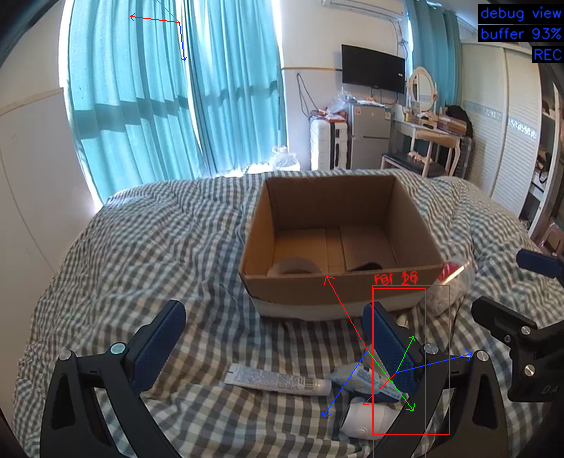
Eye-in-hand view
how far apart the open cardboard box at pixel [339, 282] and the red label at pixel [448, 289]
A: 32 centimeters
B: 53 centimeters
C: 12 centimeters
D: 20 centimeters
D
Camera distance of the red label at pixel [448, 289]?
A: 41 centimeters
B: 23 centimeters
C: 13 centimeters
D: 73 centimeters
B
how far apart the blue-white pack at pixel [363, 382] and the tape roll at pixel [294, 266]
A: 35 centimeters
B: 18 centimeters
B
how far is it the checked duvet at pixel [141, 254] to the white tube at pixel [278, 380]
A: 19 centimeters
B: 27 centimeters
B
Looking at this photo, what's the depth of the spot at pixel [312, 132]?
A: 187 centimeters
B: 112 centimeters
A
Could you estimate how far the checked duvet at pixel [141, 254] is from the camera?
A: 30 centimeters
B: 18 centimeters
A
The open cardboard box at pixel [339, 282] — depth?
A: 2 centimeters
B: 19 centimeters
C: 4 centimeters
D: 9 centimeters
B
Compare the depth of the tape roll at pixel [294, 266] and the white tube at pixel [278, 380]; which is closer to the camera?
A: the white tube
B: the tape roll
A
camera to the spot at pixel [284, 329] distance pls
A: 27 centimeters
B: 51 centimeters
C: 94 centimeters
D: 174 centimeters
A
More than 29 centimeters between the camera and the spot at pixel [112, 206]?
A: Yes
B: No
A
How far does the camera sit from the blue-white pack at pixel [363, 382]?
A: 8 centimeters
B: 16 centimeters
B
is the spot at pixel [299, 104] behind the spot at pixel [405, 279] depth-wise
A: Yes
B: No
A
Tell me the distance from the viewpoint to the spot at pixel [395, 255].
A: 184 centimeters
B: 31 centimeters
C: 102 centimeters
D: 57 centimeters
B
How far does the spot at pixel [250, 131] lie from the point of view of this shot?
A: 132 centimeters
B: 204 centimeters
B
